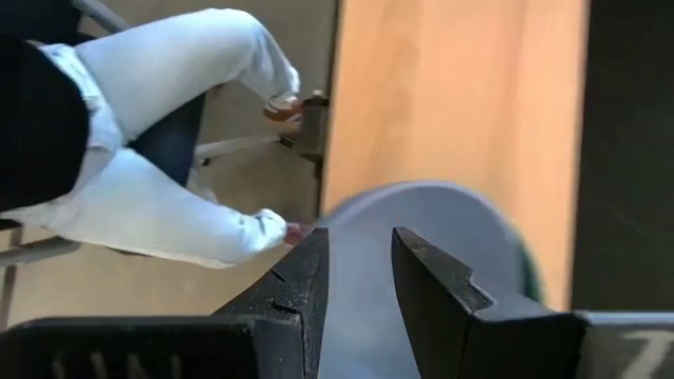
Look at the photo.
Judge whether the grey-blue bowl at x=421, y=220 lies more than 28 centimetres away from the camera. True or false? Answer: false
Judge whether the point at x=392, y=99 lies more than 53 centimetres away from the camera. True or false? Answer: false
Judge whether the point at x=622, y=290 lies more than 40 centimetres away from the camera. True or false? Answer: false
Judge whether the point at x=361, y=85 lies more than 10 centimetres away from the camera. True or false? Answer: true
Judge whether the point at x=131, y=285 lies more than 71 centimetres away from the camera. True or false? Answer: true
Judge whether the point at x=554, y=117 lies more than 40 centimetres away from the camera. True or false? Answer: false
